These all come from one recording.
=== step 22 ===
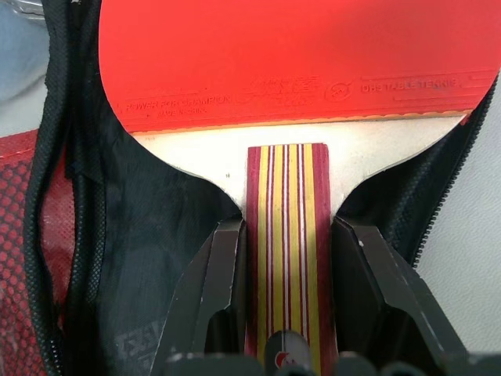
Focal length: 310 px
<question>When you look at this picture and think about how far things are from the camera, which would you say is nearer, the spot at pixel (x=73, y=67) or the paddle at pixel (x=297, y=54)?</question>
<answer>The paddle at pixel (x=297, y=54)</answer>
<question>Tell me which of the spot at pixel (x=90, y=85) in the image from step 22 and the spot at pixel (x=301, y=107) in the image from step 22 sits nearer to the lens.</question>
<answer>The spot at pixel (x=301, y=107) in the image from step 22</answer>
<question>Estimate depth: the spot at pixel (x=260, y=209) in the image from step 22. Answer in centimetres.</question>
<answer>8.9 cm</answer>
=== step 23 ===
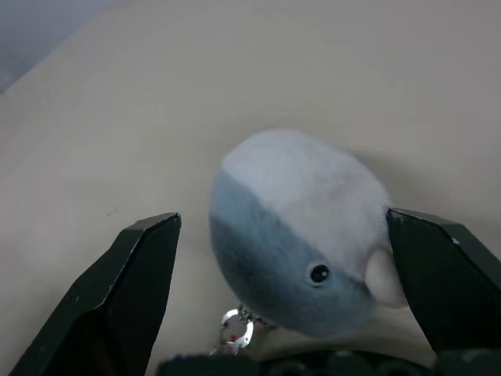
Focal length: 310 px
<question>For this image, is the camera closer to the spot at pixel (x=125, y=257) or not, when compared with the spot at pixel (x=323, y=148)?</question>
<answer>Yes</answer>
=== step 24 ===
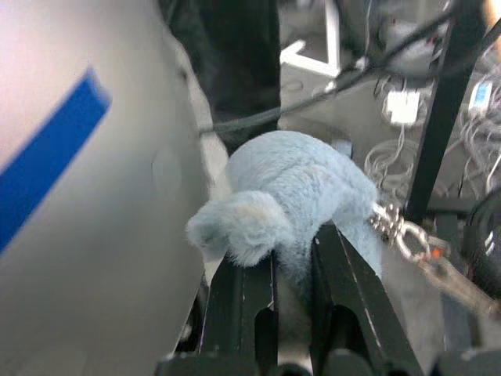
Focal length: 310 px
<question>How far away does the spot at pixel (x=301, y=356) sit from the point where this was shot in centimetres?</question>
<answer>7.8 cm</answer>
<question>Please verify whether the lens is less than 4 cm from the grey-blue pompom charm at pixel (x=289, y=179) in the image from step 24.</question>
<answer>No</answer>
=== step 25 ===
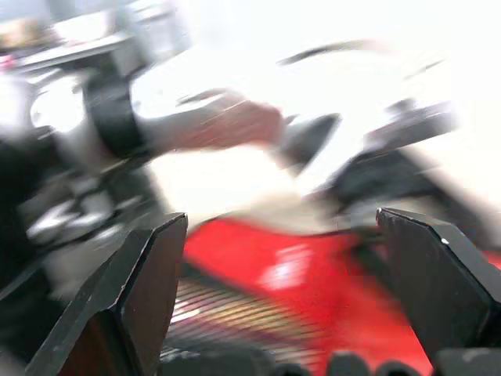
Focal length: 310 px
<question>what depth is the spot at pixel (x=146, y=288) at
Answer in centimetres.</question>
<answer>7.0 cm</answer>
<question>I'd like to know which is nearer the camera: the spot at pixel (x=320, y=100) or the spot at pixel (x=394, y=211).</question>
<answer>The spot at pixel (x=394, y=211)</answer>
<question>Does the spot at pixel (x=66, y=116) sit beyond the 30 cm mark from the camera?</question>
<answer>No</answer>
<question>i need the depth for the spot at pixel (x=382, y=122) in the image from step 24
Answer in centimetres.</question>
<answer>100.9 cm</answer>
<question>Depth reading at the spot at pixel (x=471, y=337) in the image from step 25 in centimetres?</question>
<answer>6.3 cm</answer>
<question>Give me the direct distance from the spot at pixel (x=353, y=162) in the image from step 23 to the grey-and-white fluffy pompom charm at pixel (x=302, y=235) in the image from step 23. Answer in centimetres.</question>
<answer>3.7 cm</answer>
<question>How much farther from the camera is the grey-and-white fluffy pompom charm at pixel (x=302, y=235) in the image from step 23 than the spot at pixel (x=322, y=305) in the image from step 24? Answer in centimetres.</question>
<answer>2.1 cm</answer>
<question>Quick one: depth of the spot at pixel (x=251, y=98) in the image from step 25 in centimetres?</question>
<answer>19.8 cm</answer>
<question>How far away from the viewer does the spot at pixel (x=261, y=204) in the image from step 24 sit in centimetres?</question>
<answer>7.3 cm</answer>
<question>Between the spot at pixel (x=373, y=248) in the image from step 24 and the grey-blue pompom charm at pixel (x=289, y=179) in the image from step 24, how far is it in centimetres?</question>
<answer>4.6 cm</answer>
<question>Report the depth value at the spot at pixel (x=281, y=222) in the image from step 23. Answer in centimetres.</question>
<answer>9.0 cm</answer>
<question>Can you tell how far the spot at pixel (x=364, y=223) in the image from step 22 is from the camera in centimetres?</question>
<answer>8.0 cm</answer>
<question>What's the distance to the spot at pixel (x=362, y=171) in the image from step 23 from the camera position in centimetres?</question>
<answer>10.6 cm</answer>
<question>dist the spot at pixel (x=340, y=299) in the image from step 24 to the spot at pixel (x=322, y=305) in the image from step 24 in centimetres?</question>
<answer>0.6 cm</answer>
